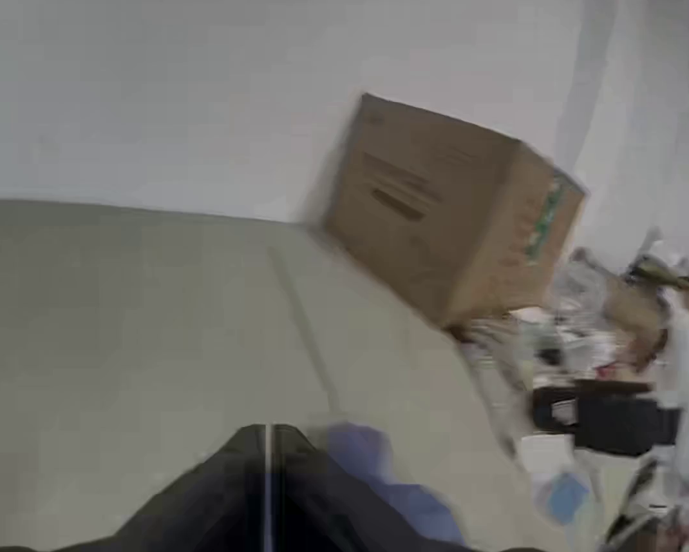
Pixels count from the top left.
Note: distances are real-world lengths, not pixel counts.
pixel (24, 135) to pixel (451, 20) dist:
145.5 cm
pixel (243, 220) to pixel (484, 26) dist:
125.3 cm
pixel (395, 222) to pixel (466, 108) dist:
72.0 cm
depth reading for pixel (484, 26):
122.4 cm
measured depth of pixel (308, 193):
120.1 cm
